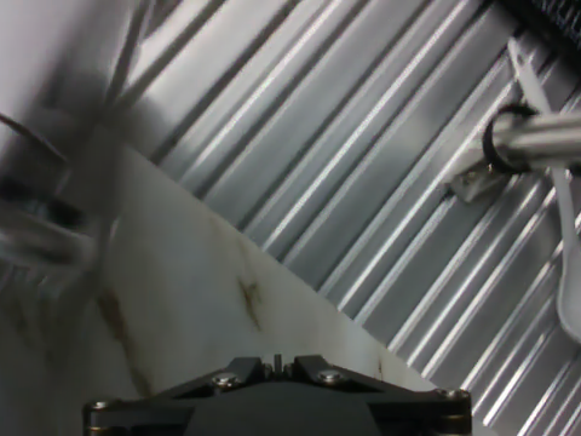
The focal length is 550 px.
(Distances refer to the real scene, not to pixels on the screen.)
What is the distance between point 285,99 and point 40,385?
26.2cm

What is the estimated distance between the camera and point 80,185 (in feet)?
1.198

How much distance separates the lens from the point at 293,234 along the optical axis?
418mm

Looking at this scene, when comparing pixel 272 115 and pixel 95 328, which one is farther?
pixel 272 115

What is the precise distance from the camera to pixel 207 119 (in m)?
0.393

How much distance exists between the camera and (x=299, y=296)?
0.419m

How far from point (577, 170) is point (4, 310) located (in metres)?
0.385

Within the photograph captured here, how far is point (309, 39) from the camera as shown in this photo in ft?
1.364

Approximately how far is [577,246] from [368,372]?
221 mm

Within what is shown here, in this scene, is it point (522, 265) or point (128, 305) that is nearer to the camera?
point (128, 305)

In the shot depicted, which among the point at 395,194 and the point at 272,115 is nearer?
the point at 272,115

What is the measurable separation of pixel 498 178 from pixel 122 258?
0.300m

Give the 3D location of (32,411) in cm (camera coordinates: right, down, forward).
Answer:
(-17.1, 12.8, 36.5)

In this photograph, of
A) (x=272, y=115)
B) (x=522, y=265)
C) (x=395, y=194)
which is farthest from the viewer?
(x=522, y=265)

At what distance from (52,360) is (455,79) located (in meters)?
0.375

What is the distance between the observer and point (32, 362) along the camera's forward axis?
1.190 ft

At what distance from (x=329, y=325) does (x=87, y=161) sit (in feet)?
0.706

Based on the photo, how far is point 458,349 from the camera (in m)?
0.468

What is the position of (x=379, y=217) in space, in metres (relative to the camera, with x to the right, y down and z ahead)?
(0.072, -0.001, 0.441)

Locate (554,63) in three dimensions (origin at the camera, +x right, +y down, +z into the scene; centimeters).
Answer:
(23.4, -13.7, 48.7)

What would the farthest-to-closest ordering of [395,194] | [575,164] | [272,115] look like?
[395,194] → [272,115] → [575,164]

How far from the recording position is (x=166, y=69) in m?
0.382

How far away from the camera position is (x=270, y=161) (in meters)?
0.410
